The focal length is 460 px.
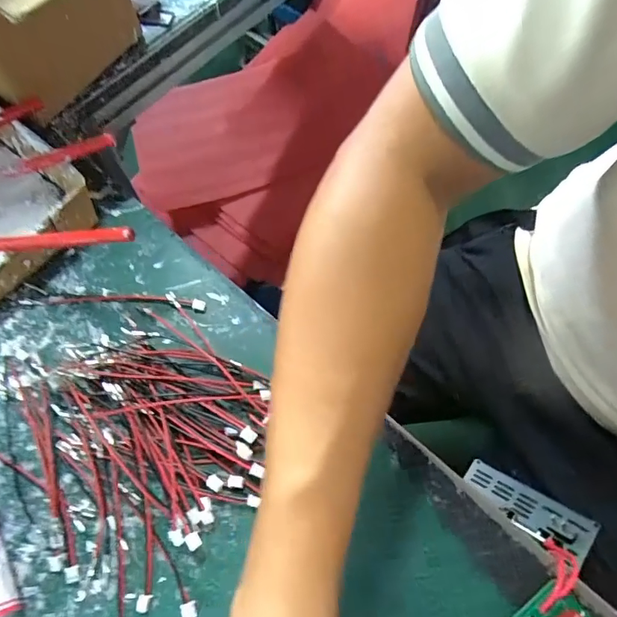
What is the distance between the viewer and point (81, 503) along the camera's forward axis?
0.28m

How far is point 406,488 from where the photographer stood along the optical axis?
289 millimetres

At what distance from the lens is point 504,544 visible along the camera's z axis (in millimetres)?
281

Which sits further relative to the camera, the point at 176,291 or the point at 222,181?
the point at 222,181

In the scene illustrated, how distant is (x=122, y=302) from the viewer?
330 millimetres

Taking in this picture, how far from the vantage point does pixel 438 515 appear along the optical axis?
0.28 meters

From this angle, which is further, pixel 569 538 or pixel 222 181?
pixel 222 181

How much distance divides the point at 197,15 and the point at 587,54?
412 millimetres

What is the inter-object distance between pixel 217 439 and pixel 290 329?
0.12m

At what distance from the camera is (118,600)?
0.26 meters

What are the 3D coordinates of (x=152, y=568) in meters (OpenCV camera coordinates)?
(-0.094, 0.156, 0.267)

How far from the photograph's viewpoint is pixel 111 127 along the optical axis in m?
0.47

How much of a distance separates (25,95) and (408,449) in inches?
16.28

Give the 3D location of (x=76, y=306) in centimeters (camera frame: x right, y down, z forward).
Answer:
(-17.3, -0.1, 32.9)

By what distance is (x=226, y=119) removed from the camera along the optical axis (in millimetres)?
1032

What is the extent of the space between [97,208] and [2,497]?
22.0cm

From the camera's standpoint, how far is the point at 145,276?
0.34m

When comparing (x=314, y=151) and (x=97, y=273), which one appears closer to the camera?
(x=97, y=273)

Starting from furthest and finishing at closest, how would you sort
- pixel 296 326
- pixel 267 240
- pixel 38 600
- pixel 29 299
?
pixel 267 240 > pixel 29 299 > pixel 38 600 > pixel 296 326

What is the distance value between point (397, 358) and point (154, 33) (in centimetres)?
42.5

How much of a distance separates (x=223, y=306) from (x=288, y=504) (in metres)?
0.18

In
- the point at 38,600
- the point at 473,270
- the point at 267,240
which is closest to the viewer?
the point at 38,600

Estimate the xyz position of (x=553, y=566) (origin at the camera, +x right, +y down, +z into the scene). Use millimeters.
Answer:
(144, 153, 277)
